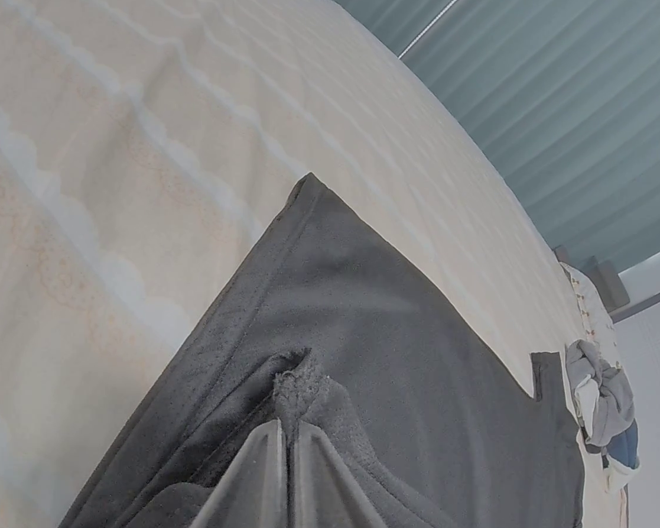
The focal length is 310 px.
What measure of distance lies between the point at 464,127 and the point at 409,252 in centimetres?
143.1

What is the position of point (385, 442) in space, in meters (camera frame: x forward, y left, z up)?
(0.148, -0.031, -0.093)

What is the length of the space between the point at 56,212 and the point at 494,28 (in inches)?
66.08

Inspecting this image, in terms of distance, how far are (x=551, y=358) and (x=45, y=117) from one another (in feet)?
2.063

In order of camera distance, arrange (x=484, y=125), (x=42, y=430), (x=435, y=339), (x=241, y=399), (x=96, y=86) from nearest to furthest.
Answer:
(x=42, y=430)
(x=241, y=399)
(x=96, y=86)
(x=435, y=339)
(x=484, y=125)

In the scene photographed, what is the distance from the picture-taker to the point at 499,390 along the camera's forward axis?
0.264 m

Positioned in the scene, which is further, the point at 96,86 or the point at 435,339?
the point at 435,339

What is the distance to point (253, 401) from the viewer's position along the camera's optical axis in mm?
112

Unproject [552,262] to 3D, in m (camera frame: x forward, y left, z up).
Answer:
(1.071, -0.869, 0.009)

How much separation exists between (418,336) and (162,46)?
0.980 ft

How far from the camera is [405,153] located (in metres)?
0.413

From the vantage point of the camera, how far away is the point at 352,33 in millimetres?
736

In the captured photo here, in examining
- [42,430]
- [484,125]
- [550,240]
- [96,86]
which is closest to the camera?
[42,430]

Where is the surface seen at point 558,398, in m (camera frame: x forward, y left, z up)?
(0.386, -0.350, -0.196)

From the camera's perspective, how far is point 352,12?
4.064 ft

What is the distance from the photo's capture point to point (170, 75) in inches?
7.18

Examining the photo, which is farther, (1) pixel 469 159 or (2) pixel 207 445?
(1) pixel 469 159

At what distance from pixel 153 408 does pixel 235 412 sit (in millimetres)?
31

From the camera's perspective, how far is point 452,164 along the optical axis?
0.588 m

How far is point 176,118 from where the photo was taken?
0.554ft

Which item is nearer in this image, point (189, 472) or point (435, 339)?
point (189, 472)

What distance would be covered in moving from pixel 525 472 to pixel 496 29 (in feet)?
5.288

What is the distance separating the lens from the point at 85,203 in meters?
0.108
